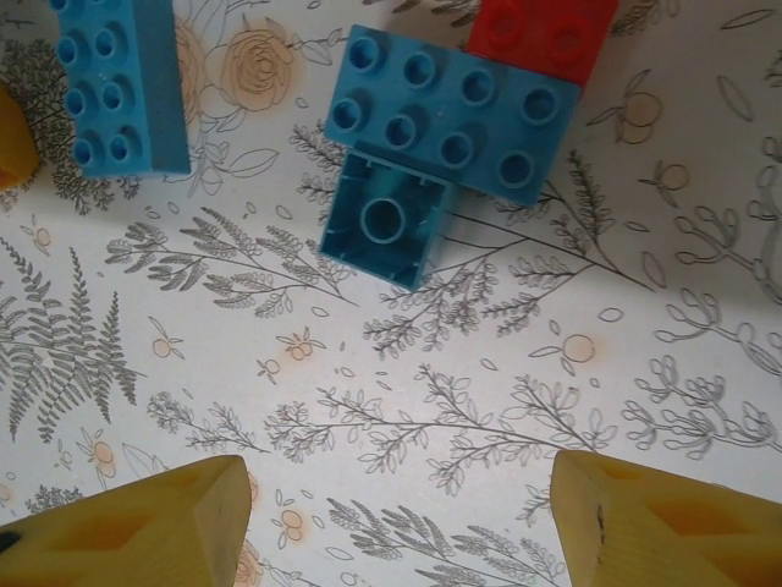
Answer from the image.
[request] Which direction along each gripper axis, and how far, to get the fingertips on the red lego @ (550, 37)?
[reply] Right: 3.7 cm / up: 7.9 cm / forward: 5.9 cm.
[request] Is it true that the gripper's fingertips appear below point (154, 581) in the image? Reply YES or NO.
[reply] NO.
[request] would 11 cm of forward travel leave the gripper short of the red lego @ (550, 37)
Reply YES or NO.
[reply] NO.
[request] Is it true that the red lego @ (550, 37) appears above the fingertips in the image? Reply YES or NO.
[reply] YES.
